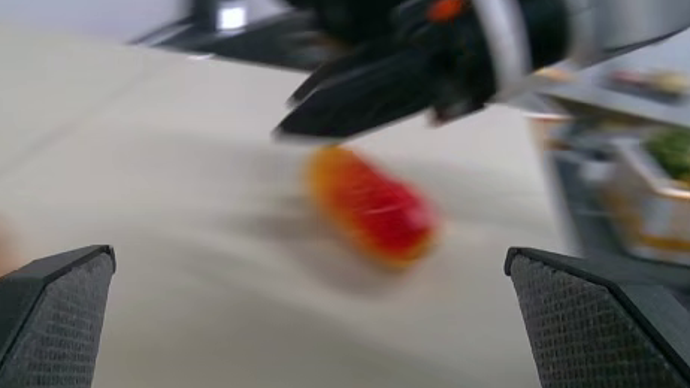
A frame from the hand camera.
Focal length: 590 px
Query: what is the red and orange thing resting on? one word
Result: table
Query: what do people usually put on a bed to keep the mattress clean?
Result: a fitted sheet
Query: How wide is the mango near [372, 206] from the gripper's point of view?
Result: 47 mm
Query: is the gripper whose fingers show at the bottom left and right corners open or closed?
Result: it's open
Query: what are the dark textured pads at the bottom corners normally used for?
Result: gripping and holding things
